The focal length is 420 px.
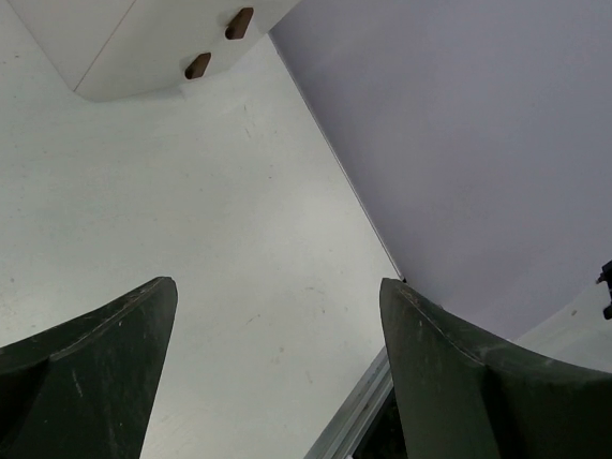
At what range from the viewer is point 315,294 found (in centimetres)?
56.3

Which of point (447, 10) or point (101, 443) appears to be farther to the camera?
point (447, 10)

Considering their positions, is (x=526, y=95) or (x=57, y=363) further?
(x=526, y=95)

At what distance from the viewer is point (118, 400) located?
3.97 inches

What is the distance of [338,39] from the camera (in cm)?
74.8

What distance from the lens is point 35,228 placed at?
33.3cm

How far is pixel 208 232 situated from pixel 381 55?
456 millimetres

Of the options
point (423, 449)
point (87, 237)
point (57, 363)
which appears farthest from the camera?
point (87, 237)

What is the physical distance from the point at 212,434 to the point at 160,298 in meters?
0.300

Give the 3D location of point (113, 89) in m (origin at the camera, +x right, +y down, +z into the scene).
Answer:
(-0.194, -0.141, 0.417)

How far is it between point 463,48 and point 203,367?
59.4 cm

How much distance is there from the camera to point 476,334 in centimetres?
9.4

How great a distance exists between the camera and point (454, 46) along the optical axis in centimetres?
66.4

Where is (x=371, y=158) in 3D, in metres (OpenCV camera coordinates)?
(0.119, -0.130, 0.780)

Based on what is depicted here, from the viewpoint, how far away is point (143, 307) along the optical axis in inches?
4.62

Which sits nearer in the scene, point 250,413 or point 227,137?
point 250,413

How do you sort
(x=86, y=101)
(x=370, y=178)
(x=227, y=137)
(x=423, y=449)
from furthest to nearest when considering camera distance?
1. (x=370, y=178)
2. (x=227, y=137)
3. (x=86, y=101)
4. (x=423, y=449)

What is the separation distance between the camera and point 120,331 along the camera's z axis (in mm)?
102

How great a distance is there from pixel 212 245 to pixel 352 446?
0.294 meters

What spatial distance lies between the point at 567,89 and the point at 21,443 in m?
0.724

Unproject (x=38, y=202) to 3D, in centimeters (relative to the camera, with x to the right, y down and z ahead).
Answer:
(-22.4, -2.3, 34.2)

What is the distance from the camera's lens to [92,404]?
88 mm

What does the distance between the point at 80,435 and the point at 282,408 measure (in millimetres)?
397
